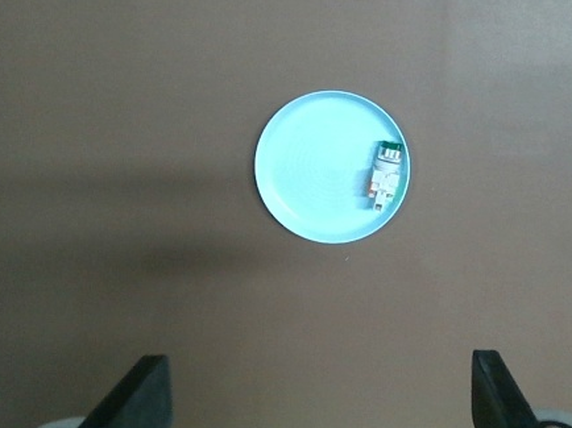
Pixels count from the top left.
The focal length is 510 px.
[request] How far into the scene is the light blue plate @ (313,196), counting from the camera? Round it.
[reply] Close to 63 cm.
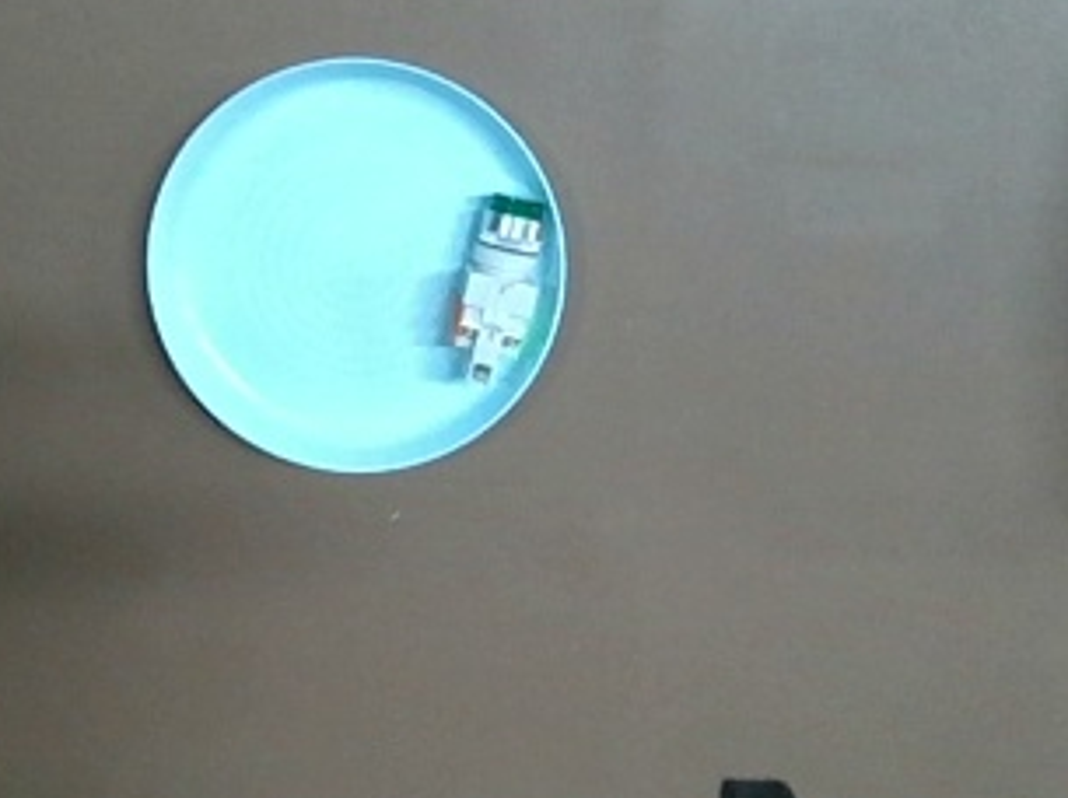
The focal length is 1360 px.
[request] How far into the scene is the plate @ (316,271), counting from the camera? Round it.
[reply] Close to 61 cm.
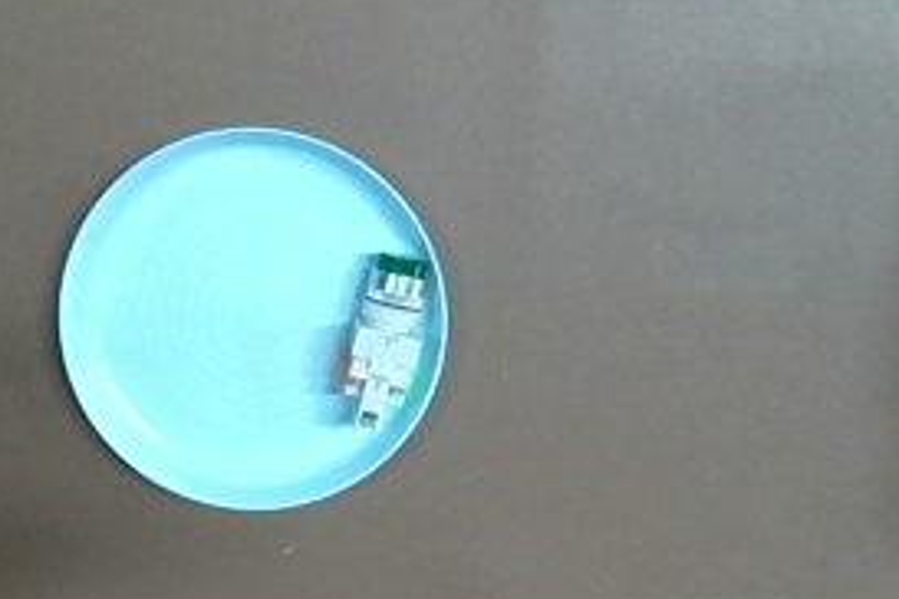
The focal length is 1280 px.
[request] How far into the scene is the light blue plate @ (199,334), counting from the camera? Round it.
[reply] Close to 62 cm.
